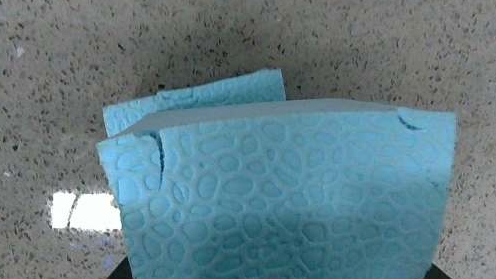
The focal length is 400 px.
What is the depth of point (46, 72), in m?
0.17
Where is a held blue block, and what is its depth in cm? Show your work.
Position in the image: (280, 250)
Edge pixels: (122, 229), (441, 229)
Size in pixels = 441 − 122 = 319 px
Real size ≈ 5.5 cm
Distance from the camera = focal length × real size / size in pixels = 400 × 5.5 / 319 = 6.9 cm
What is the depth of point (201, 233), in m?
0.07
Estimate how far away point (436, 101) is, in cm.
20.2
